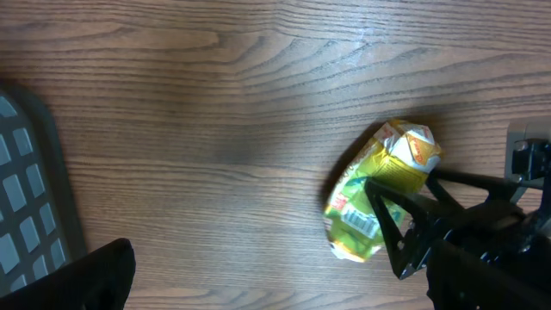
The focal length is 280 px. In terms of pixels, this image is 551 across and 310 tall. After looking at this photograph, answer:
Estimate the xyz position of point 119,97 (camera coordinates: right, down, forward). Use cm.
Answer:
(-15.0, -5.5, 26.4)

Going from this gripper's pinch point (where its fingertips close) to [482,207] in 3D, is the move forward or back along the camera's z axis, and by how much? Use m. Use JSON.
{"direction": "forward", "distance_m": 0.102}

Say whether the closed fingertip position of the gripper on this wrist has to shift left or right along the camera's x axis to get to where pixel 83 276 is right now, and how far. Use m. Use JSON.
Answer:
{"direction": "left", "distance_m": 0.050}

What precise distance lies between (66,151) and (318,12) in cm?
27.9

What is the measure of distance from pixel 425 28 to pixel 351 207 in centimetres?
17.1

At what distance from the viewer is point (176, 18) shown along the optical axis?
0.791ft

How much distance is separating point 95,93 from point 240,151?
14.7 centimetres

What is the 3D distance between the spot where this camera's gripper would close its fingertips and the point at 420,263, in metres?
0.141

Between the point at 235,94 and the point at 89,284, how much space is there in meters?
0.210

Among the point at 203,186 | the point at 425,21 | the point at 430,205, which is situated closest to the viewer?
the point at 430,205

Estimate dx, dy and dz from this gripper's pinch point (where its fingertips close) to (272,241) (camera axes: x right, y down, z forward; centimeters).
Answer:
(-0.4, 6.3, 22.1)

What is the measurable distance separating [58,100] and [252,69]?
0.188 m

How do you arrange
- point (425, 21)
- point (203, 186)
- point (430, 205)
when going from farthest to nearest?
point (203, 186), point (425, 21), point (430, 205)

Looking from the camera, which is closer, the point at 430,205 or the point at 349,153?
the point at 430,205

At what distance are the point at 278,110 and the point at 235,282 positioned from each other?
8.42 inches

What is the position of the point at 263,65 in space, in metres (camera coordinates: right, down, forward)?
(-0.012, -0.082, 0.254)

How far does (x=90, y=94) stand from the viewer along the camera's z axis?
26.3 cm

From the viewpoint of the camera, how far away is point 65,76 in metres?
0.257

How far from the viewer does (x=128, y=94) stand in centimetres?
26.3

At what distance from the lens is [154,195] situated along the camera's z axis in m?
0.298

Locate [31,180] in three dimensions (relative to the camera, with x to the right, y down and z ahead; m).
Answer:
(-0.211, 0.021, 0.237)

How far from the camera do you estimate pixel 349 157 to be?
0.283 m

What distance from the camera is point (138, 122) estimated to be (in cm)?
27.2

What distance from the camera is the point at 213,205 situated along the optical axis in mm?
301

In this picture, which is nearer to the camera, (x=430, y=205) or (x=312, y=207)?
(x=430, y=205)

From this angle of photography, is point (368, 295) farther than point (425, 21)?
Yes

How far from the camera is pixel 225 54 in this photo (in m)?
0.251
